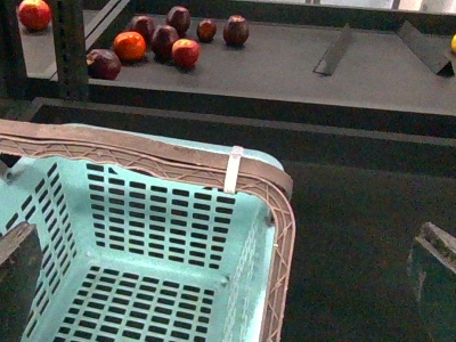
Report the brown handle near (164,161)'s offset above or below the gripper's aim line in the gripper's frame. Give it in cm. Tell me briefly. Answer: The gripper should go 10 centimeters down.
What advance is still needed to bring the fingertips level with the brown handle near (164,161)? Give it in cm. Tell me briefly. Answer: Roughly 19 centimeters.
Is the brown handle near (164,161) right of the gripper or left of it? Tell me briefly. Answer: My answer: left.
